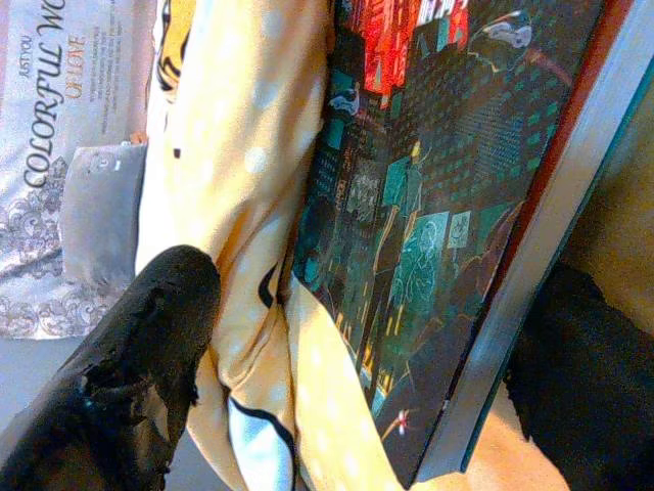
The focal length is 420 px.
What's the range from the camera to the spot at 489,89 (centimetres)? about 9 centimetres
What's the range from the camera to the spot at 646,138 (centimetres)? about 7 centimetres
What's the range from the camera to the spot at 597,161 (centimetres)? about 7 centimetres
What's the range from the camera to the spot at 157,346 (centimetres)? about 7 centimetres
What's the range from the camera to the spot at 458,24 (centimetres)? about 10 centimetres
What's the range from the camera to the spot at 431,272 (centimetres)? about 10 centimetres
